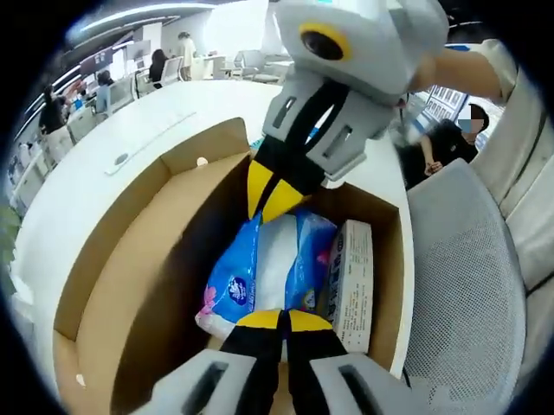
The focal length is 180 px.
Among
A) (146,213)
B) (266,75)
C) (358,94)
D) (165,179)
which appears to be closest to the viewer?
(358,94)

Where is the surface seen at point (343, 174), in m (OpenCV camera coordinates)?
(0.037, -0.034, 0.111)

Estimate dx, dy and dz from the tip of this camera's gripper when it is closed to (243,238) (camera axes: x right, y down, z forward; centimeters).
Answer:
(-3.0, -4.1, 1.4)

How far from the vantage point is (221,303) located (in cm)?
11.8

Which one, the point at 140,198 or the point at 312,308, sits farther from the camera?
the point at 140,198

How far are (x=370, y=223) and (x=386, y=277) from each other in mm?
62

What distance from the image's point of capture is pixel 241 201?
0.172 metres

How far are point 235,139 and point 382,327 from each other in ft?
0.678

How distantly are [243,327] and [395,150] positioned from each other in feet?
1.868

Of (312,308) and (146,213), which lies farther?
(146,213)

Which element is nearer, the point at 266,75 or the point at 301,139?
the point at 301,139

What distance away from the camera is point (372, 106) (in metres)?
0.084

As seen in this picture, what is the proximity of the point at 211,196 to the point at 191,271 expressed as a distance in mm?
58

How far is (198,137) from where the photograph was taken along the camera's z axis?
0.172 meters

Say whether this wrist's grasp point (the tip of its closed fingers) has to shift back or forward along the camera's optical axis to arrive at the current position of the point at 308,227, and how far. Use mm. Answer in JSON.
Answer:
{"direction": "forward", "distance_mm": 19}

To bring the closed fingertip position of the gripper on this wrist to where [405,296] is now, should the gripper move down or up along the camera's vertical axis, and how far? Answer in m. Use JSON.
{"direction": "down", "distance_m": 0.044}

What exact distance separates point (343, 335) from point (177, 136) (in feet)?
1.463

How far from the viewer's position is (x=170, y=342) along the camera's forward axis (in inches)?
3.90

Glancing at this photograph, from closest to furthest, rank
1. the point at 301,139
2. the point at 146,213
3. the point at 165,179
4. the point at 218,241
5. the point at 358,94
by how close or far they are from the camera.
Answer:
the point at 358,94 < the point at 301,139 < the point at 218,241 < the point at 146,213 < the point at 165,179

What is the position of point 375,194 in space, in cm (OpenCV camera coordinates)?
(16.1, -5.7, 29.7)

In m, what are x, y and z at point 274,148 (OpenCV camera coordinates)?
(-0.008, -0.054, 0.119)

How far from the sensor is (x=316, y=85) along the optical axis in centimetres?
9.2

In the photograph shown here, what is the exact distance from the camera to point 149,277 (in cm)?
8.5

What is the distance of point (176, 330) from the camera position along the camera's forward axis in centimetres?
10.6

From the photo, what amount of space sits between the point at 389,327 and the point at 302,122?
0.512 feet

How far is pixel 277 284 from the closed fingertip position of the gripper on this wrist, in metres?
0.009

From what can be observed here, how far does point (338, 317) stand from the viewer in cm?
11.6
